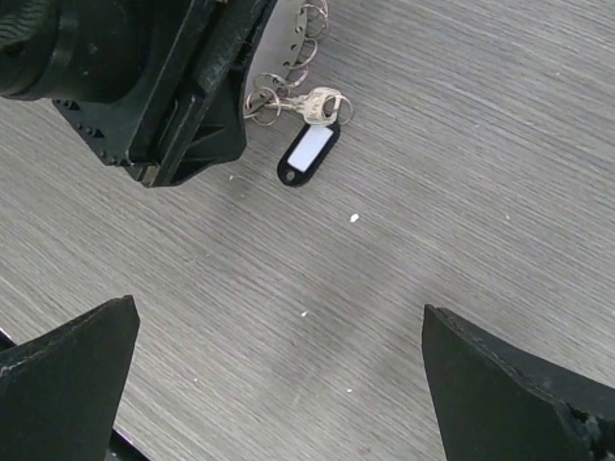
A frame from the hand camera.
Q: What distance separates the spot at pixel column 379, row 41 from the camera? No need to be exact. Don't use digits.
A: Three hundred seven millimetres
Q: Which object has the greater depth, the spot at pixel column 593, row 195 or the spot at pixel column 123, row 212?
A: The spot at pixel column 123, row 212
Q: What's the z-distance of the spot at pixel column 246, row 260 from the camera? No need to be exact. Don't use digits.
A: Three hundred four millimetres
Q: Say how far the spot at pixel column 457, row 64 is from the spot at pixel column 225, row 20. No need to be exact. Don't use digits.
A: One hundred fifty-two millimetres
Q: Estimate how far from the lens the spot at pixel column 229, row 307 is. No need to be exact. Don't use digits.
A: Three hundred two millimetres
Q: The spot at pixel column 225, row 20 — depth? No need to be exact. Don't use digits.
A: One hundred ninety-seven millimetres
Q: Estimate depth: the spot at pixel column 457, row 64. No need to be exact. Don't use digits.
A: Two hundred ninety-five millimetres
